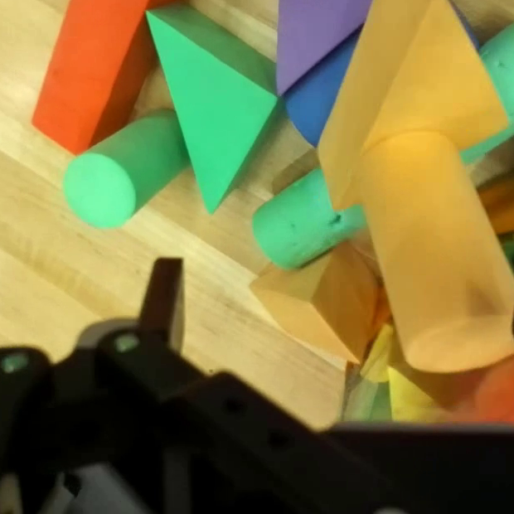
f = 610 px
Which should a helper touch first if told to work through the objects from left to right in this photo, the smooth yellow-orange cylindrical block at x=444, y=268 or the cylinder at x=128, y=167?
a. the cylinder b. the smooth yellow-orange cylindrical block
a

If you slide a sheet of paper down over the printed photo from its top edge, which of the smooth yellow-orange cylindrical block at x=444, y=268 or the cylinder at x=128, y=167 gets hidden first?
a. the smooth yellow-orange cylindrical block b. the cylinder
b

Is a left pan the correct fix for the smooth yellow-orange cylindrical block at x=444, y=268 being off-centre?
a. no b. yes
a

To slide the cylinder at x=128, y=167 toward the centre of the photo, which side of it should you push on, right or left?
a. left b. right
a

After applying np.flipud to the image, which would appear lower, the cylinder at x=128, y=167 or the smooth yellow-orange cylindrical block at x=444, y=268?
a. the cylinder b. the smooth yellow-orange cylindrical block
a

